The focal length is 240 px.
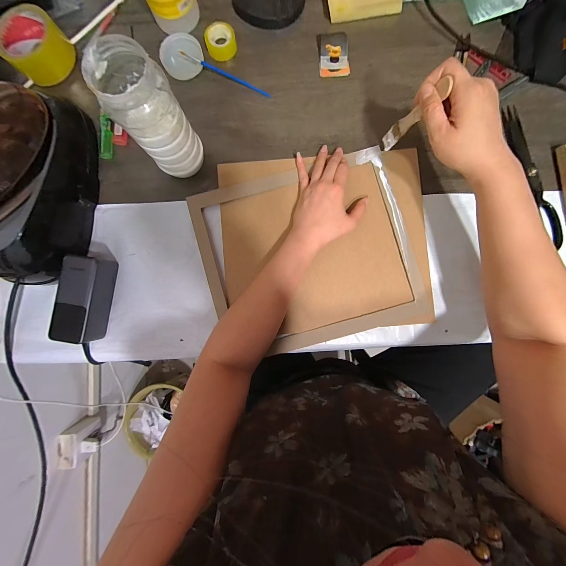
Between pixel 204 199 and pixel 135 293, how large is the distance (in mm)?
195

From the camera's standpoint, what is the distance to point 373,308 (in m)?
0.395

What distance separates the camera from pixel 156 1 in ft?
1.193

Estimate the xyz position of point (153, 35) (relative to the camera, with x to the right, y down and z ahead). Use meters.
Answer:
(-0.234, -0.447, 0.434)

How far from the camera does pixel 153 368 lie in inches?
40.21

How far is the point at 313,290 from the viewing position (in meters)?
0.397

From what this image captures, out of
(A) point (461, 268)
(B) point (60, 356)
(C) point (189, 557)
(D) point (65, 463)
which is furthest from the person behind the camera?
(D) point (65, 463)

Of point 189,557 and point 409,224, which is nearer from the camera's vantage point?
point 189,557

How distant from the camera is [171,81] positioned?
41.8cm

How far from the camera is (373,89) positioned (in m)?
0.411

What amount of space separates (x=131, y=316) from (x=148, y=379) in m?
0.745

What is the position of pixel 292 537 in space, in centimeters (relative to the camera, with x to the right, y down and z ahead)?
(0.7, 18.4, 17.4)

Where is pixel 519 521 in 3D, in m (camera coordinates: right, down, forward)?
(0.177, 0.178, 0.180)

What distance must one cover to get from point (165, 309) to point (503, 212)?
0.481 meters

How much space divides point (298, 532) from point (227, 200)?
41.1 cm

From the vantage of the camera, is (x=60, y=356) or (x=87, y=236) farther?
(x=60, y=356)

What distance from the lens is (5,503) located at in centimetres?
48.6

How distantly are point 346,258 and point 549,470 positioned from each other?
0.304 m

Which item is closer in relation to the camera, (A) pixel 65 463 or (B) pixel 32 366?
(B) pixel 32 366

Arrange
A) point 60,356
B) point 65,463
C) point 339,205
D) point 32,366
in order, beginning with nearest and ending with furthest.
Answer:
point 339,205, point 32,366, point 60,356, point 65,463

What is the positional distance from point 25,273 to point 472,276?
707 mm

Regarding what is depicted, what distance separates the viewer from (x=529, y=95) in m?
0.408

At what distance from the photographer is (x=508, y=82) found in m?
0.409
